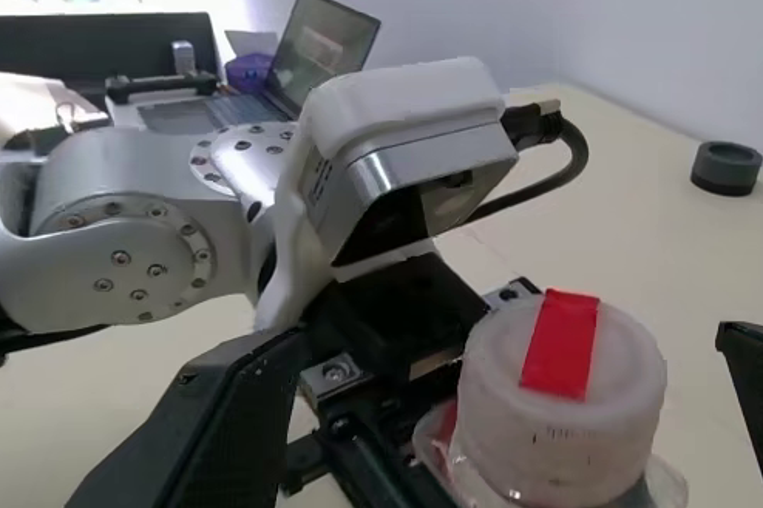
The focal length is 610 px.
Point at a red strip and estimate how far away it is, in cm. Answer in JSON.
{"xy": [558, 358], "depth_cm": 11.3}
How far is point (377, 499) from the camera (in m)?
0.139
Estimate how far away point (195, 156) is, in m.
0.219
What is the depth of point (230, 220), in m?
0.208
